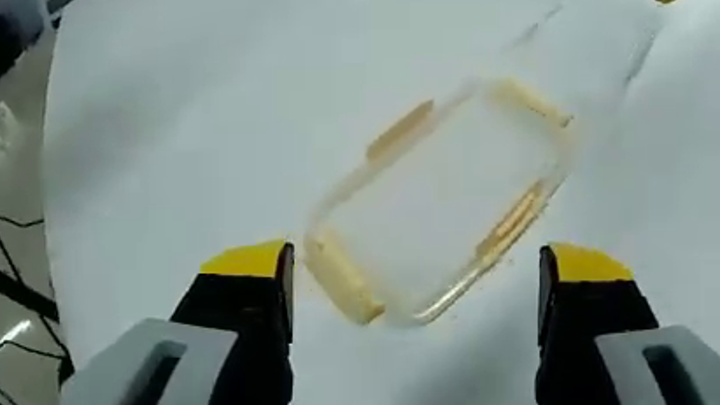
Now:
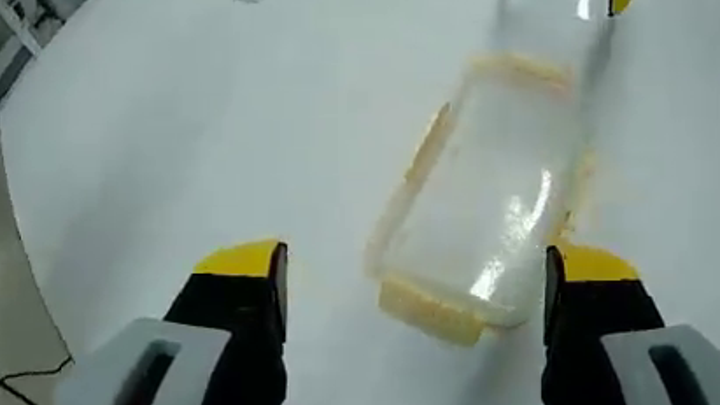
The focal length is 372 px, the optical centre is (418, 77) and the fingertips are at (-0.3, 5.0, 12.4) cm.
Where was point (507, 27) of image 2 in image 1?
[523, 60]
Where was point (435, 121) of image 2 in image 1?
[413, 112]
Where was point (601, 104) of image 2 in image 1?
[586, 153]
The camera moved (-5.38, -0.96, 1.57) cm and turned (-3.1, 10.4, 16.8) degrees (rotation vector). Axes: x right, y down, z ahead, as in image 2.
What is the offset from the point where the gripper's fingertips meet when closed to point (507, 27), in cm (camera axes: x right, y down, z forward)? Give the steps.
In image 1: (523, 60)
Lens distortion: small
Corrected for the turn = (523, 60) rotated by (3.1, -10.4, -16.8) degrees = (442, 22)
Parallax in x = 442 - 507 = -65 px
Pixels from centre = 442 - 418 = 24 px
Depth = (focal length × move right - pixels from centre × move ahead) / parallax = (372 × (-5.38) - 24 × 1.57) / (-65) = (-2001.36 - 37.68) / (-65) = -2039.04 / (-65) = 31.4 cm
Right of the camera ≈ 7.7 cm
Down from the camera ≈ -4.3 cm
From the fingertips = (right, down, depth) - fingertips = (7.7, -4.3, 31.4) - (-0.3, 5.0, 12.4) = (8.0, -9.3, 19.0) cm
Between the fingers? no
